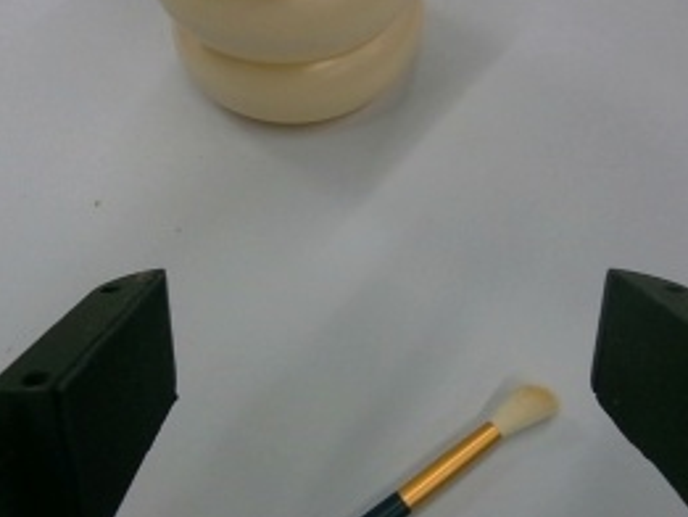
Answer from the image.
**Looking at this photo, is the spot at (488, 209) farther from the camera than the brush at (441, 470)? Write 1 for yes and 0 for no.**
1

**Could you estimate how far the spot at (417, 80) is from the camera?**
24 cm

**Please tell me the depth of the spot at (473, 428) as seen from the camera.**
18 cm

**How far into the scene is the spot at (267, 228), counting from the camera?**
21 cm

